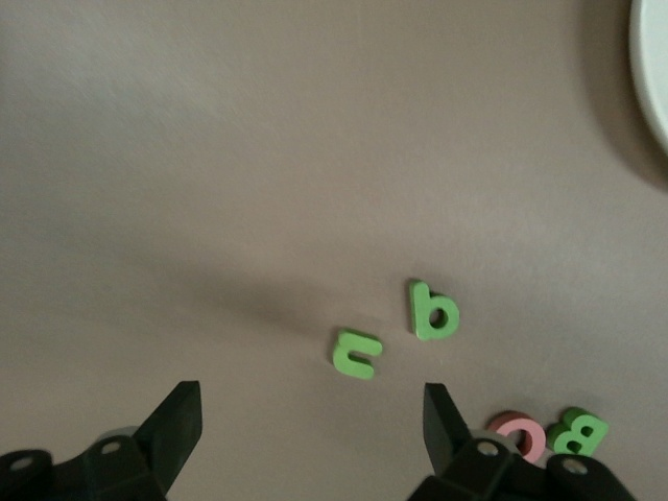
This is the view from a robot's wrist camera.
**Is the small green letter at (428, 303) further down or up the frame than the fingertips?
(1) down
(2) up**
2

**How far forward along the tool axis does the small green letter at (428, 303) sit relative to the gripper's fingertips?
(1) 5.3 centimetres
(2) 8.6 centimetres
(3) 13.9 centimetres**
1

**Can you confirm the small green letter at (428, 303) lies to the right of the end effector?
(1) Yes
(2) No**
1

